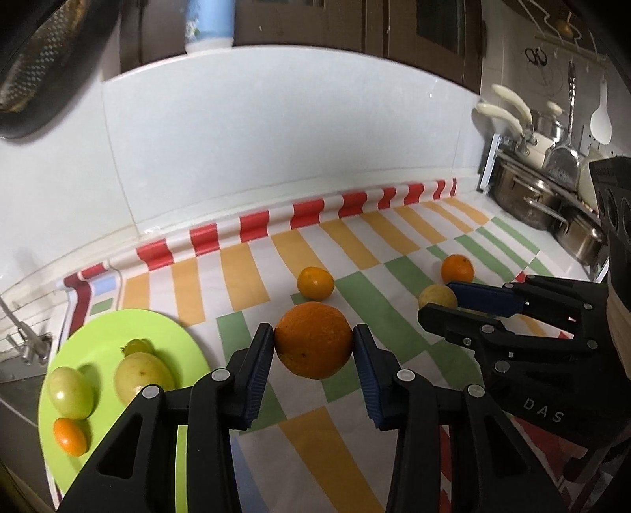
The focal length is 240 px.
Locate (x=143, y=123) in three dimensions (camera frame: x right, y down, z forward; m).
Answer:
(-0.180, -0.154, 0.176)

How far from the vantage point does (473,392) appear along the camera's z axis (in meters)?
0.06

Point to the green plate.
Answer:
(103, 323)

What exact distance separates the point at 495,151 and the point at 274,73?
1.695 ft

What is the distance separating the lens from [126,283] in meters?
0.24

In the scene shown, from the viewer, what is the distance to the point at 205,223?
270 millimetres

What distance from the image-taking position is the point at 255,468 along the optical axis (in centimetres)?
11.9

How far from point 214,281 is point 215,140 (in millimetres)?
160

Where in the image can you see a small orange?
(70, 436)

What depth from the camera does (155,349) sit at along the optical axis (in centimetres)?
17.0

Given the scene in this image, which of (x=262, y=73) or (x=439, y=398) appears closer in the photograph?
(x=439, y=398)

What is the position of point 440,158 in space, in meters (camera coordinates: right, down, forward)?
(0.254, -0.218, 0.400)

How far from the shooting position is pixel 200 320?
0.21m

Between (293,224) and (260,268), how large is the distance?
0.290 ft

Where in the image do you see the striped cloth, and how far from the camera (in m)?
(252, 276), 0.260 m

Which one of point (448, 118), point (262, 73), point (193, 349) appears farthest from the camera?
point (448, 118)

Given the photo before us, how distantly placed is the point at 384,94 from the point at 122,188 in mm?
368

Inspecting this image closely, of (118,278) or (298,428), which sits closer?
(298,428)

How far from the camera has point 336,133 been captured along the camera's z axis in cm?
28.9

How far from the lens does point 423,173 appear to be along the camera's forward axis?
398mm
